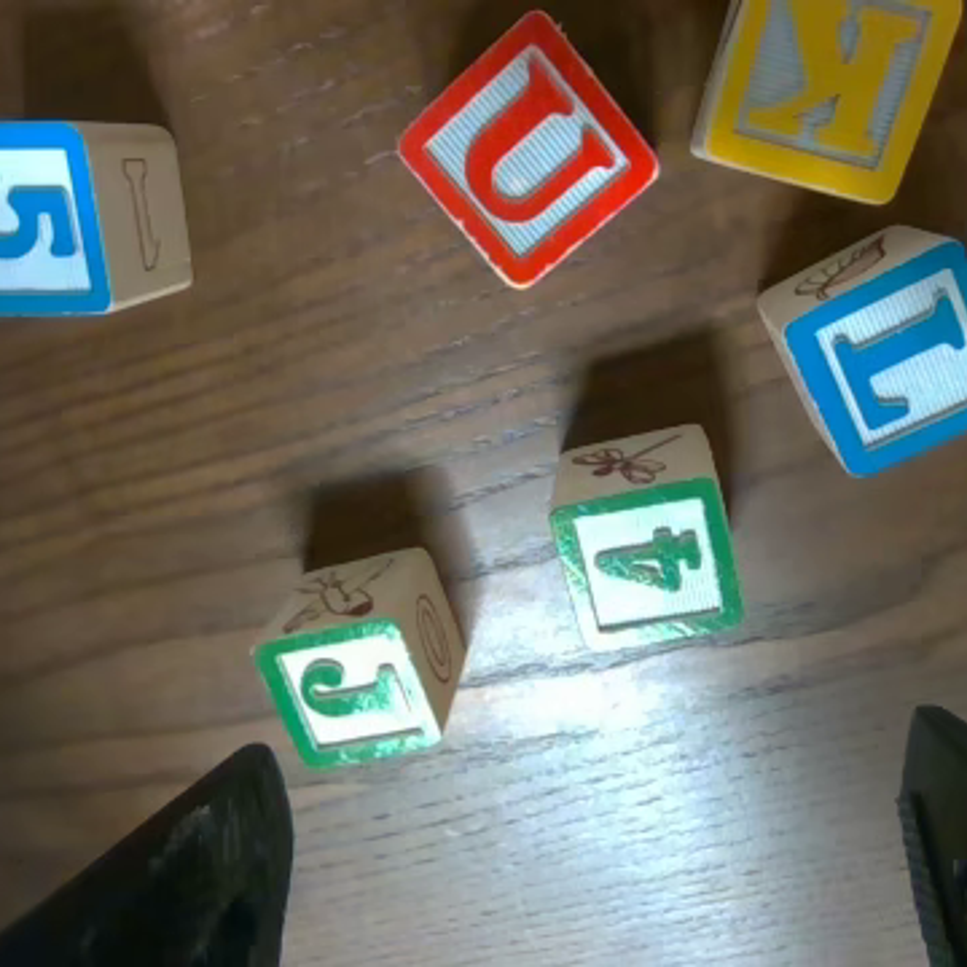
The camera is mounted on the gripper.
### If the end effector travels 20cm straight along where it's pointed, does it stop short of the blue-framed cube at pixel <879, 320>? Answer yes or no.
no

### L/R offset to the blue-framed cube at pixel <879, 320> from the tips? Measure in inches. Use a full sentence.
To line the gripper up with the blue-framed cube at pixel <879, 320>, it needs to move 1.9in to the right.

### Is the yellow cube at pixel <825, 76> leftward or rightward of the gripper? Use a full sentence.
In the photo, the yellow cube at pixel <825, 76> is found to the right of the gripper.

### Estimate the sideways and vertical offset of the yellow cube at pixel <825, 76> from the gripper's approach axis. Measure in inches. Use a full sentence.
The alignment correction needed for the yellow cube at pixel <825, 76> in the gripper's frame is 1.5in to the right and 2.8in up.

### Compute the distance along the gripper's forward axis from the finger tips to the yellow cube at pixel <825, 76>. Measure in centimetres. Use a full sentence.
The gripper's remaining advance to be level with the yellow cube at pixel <825, 76> is 6.7cm.

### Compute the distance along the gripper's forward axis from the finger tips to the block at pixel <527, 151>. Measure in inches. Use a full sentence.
The fingertips would draw level with the block at pixel <527, 151> after a forward move of 2.7in.

